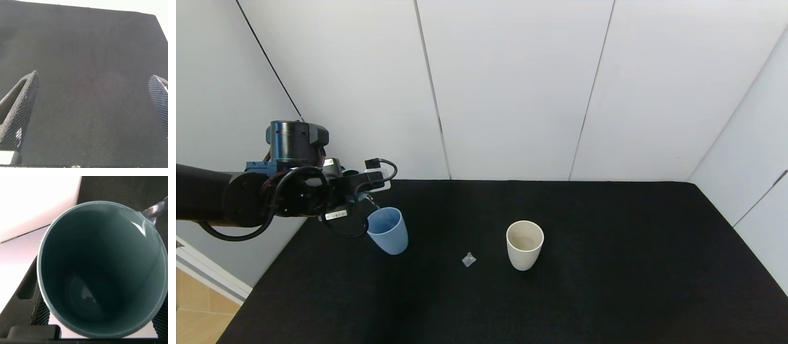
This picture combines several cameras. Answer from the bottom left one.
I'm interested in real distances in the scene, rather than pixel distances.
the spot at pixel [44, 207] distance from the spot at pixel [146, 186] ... 25.2 centimetres.
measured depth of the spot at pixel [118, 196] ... 29.7 centimetres.
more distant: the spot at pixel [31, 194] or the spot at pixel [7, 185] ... The spot at pixel [31, 194].
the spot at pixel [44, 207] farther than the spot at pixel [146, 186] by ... 14.6 centimetres.
